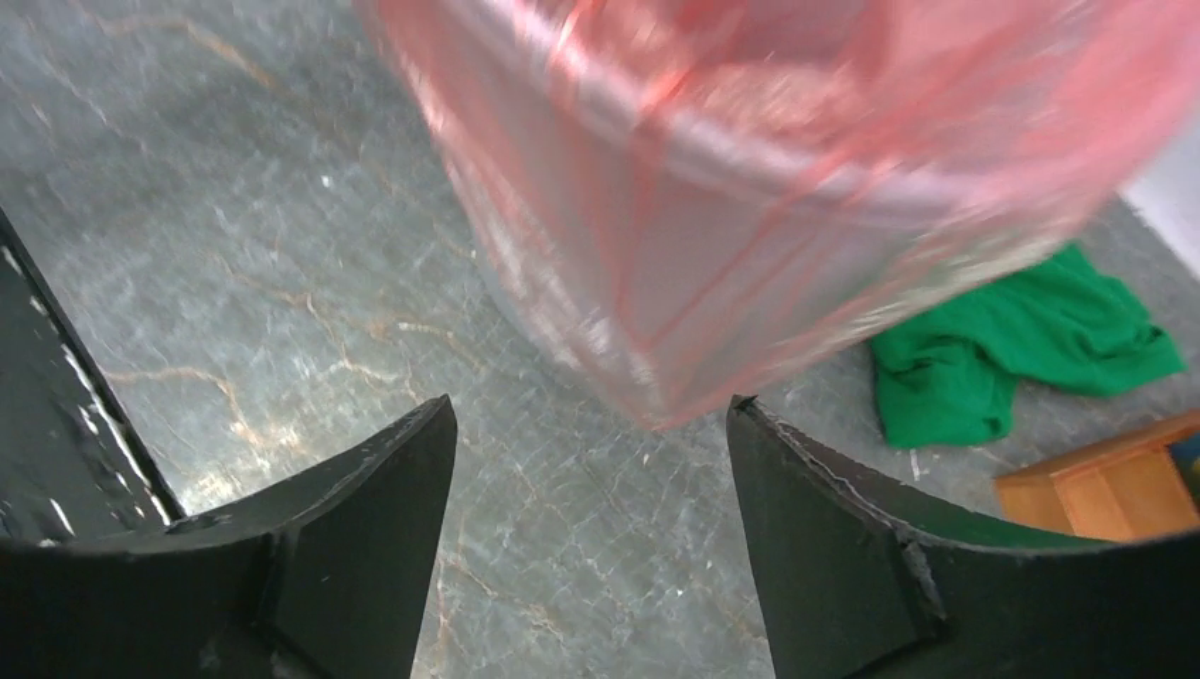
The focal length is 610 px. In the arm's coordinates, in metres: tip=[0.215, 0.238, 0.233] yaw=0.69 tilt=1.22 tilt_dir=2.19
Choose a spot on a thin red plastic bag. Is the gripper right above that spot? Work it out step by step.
Thin red plastic bag: pixel (793, 184)
Going straight down, the gripper lands at: (525, 490)
Gap right in the picture: about 0.033 m
Gap up in the picture: about 0.038 m
Picture right, in the arm's axes = (cos(yaw), sin(yaw)) = (cos(0.69), sin(0.69)) = (0.771, 0.637)
Picture up, in the arm's axes = (-sin(yaw), cos(yaw)) = (-0.637, 0.771)
Move = gap right * picture right + gap up * picture up = 0.033 * (0.771, 0.637) + 0.038 * (-0.637, 0.771) = (0.001, 0.050) m
New position = tip + move = (0.215, 0.238) + (0.001, 0.050) = (0.216, 0.288) m
Length of the move = sqrt(0.001^2 + 0.050^2) = 0.050 m
Lined up (within 0.02 m)? 0.050 >= 0.02, so no
